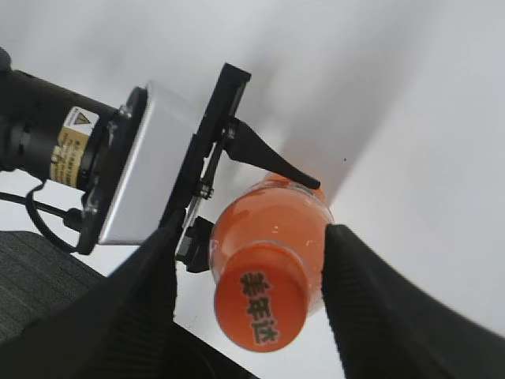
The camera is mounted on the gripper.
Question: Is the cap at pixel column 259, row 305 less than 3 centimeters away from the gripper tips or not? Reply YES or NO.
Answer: YES

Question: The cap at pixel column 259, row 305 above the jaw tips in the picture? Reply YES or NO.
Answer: NO

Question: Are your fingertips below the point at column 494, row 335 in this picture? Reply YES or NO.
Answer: NO

